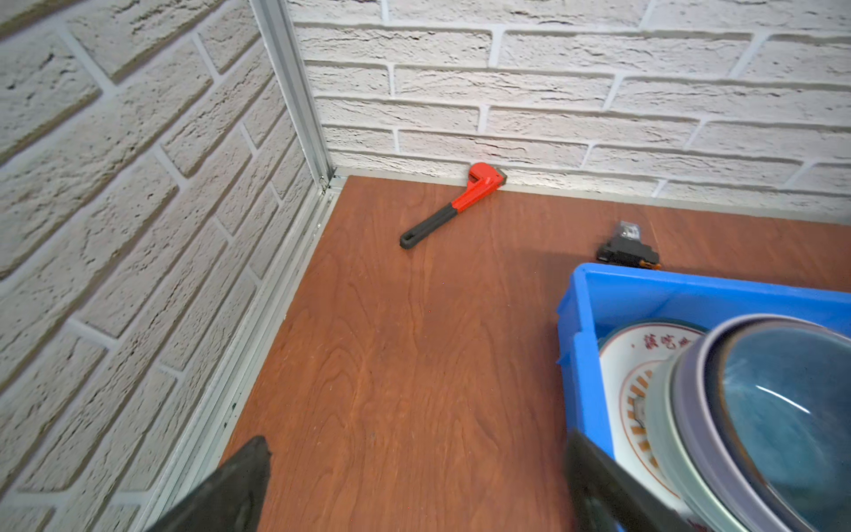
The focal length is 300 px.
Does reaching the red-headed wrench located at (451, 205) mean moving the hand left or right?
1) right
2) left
1

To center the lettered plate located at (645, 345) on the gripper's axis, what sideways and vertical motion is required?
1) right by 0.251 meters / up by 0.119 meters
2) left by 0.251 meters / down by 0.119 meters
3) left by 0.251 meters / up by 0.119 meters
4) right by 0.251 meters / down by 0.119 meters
4

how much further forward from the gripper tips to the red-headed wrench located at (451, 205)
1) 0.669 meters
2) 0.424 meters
2

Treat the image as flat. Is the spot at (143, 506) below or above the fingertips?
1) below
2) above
1

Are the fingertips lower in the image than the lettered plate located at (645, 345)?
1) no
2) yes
2

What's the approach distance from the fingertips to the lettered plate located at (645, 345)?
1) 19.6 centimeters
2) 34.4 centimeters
1

